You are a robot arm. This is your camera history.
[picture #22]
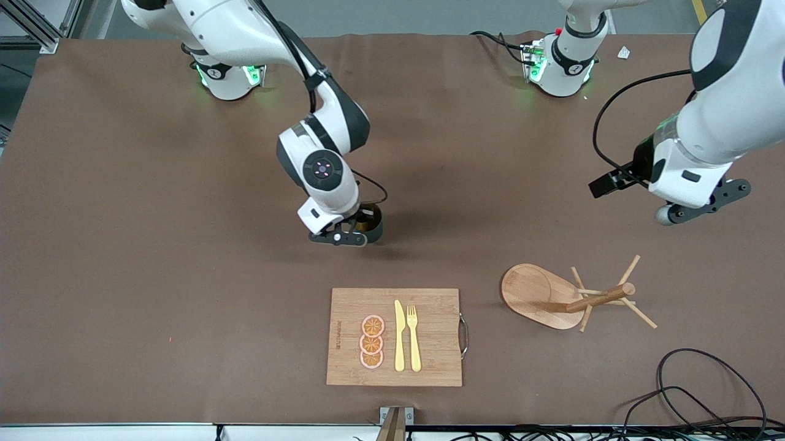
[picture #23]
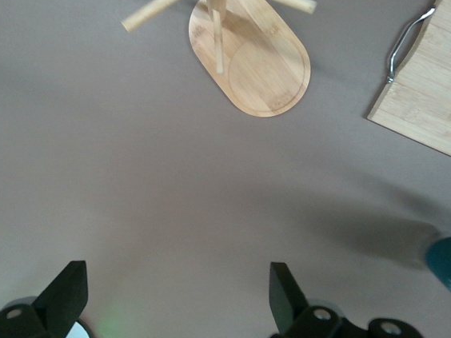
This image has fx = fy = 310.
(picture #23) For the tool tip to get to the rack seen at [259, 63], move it 11 cm to the right, 19 cm up and 34 cm forward.
